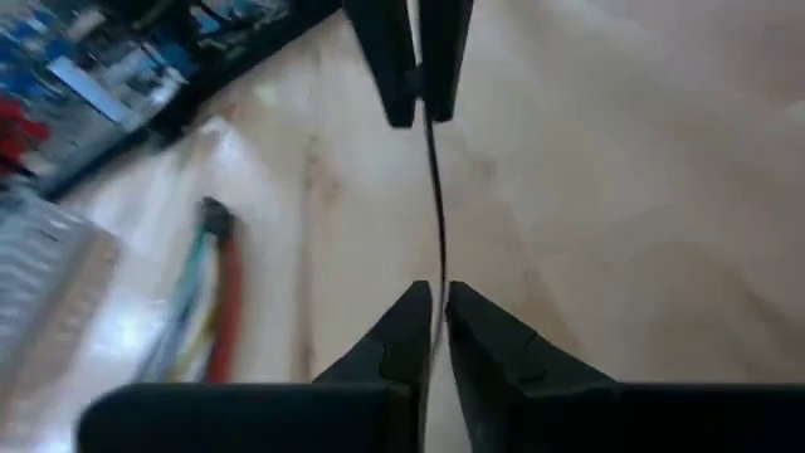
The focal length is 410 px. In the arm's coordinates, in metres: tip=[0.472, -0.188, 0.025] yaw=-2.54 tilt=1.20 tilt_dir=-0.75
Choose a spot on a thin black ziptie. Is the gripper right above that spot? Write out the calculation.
Thin black ziptie: at (439, 205)
Going straight down, the gripper lands at: (485, 349)
Error right in the picture ~ -0.009 m
Error up in the picture ~ 0.068 m
Picture right, in the arm's axes = (cos(yaw), sin(yaw)) = (cos(-2.54), sin(-2.54)) = (-0.824, -0.566)
Picture up, in the arm's axes = (-sin(yaw), cos(yaw)) = (0.566, -0.824)
Move = error right * picture right + error up * picture up = -0.009 * (-0.824, -0.566) + 0.068 * (0.566, -0.824) = (0.046, -0.051) m
New position = tip + move = (0.472, -0.188) + (0.046, -0.051) = (0.518, -0.239) m
Length of the move = sqrt(0.046**2 + (-0.051)**2) = 0.069 m
Lined up (within 0.02 m)? 0.069 >= 0.02, so no
